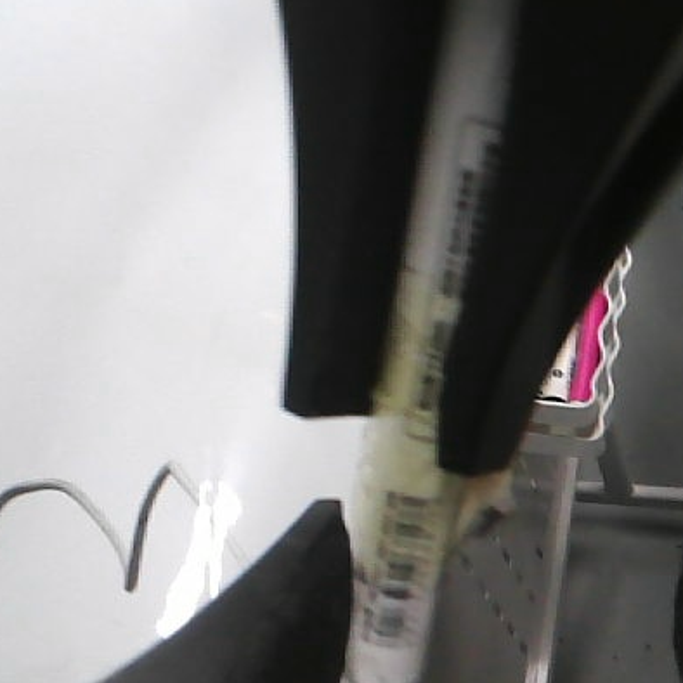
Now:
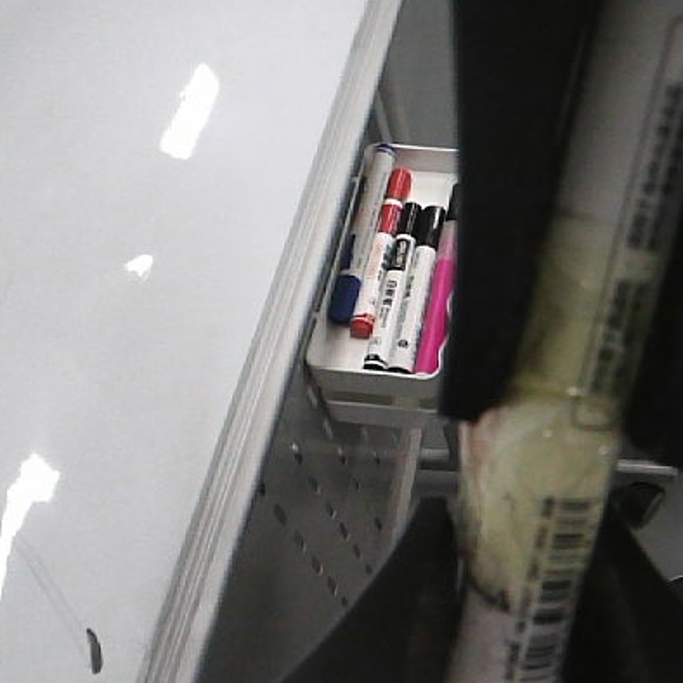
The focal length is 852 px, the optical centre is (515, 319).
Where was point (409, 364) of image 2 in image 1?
[565, 393]
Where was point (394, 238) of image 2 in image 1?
hidden
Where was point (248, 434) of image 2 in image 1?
hidden
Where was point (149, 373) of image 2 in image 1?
hidden
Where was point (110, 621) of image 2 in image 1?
hidden
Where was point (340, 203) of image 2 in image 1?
hidden
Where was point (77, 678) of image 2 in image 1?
hidden
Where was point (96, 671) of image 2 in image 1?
hidden
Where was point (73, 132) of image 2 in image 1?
[271, 189]
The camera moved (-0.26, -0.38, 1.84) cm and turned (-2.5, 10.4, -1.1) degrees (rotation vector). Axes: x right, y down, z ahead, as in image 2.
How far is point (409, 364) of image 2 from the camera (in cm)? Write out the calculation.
In image 1: (565, 393)
Lens distortion: small
Corrected for the turn = (565, 393) rotated by (2.5, -10.4, 1.1) degrees = (409, 355)
Disparity in y = 355 - 364 = -9 px, too small to triangulate
Depth by eye ~ 53.2 cm
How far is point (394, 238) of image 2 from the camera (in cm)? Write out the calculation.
In image 1: hidden, so can't triangulate
Depth by eye ~ 58.1 cm
